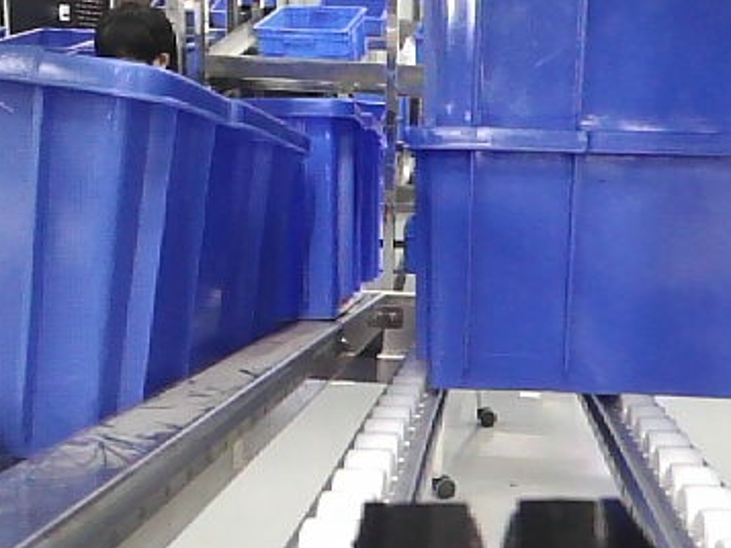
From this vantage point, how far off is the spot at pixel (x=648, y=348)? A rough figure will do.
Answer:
The depth is 64 centimetres.
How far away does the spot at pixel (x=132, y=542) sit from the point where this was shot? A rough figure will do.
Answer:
About 37 centimetres from the camera.
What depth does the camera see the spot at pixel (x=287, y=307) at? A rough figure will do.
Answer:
Maybe 87 centimetres.
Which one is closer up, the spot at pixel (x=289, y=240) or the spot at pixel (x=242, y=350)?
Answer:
That would be the spot at pixel (x=242, y=350).
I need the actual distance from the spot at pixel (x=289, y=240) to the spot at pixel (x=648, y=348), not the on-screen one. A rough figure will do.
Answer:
The distance is about 34 centimetres.
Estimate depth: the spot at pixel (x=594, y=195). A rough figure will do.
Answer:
I'd say 62 centimetres.
